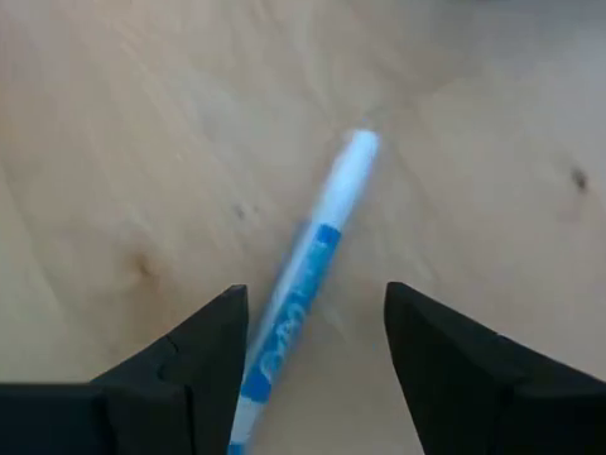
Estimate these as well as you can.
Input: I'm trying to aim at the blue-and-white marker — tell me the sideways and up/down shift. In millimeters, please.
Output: 2 millimetres left, 4 millimetres up
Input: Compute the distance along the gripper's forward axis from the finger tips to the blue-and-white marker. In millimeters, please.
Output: 7 millimetres
